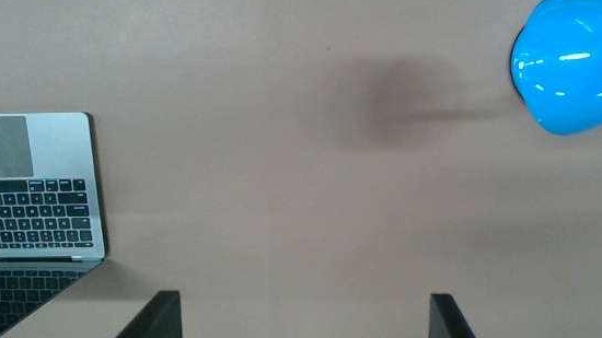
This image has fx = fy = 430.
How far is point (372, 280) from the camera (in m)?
0.614
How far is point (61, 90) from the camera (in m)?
0.571
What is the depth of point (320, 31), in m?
0.556
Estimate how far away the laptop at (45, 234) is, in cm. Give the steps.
Physical span ~ 24.8 cm
Edge pixels: (45, 113), (45, 302)
Span in pixels = 302 - 113 = 189 px
Depth = focal length * physical span / span in pixels = 430 * 24.8 / 189 = 56.4 cm
